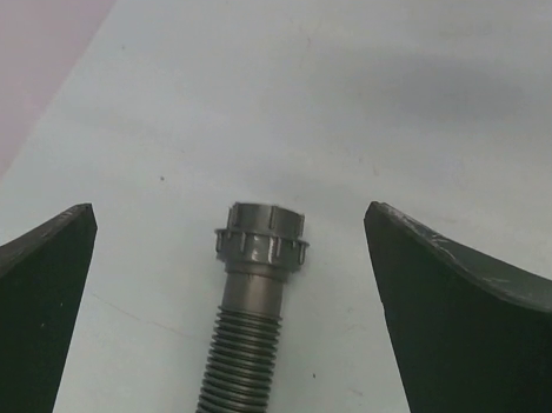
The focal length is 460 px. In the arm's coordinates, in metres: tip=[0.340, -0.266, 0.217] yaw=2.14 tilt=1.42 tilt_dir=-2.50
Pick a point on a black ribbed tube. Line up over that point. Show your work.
Black ribbed tube: at (232, 407)
Going straight down, the gripper lands at: (363, 317)
Offset right in the picture ≈ -0.079 m
Offset up in the picture ≈ -0.054 m
Picture right, in the arm's axes = (cos(yaw), sin(yaw)) = (cos(2.14), sin(2.14)) = (-0.539, 0.842)
Picture up, in the arm's axes = (-sin(yaw), cos(yaw)) = (-0.842, -0.539)
Move = offset right × picture right + offset up × picture up = -0.079 × (-0.539, 0.842) + (-0.054) × (-0.842, -0.539) = (0.088, -0.037) m
New position = tip + move = (0.340, -0.266) + (0.088, -0.037) = (0.428, -0.303) m
Length of the move = √(0.088² + (-0.037)²) = 0.095 m
Lined up before the move (within 0.02 m)? 0.095 ≥ 0.02, so no
